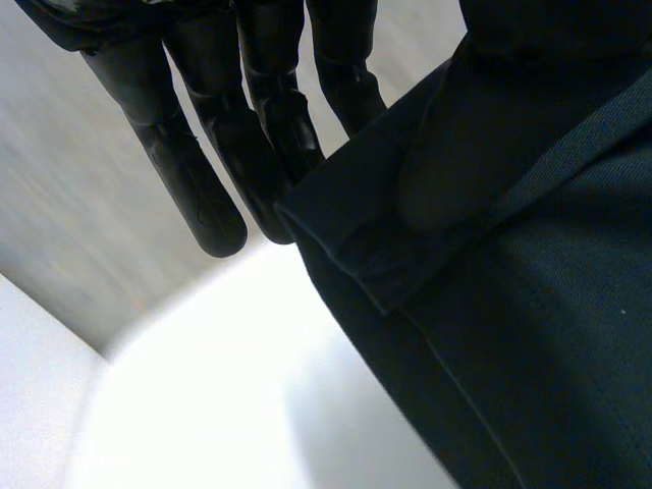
| nearer the camera, the point at [69, 184] or the point at [188, 425] | The point at [188, 425]. |
| nearer the camera, the point at [239, 401] or the point at [424, 66] | The point at [239, 401]. |
| nearer the camera, the point at [126, 272] or the point at [60, 402] | The point at [60, 402]. |
| distance camera to the point at [255, 358] | 41.7 centimeters. |
| Euclidean the point at [60, 402]–the point at [255, 358] | 27.4 centimeters. |
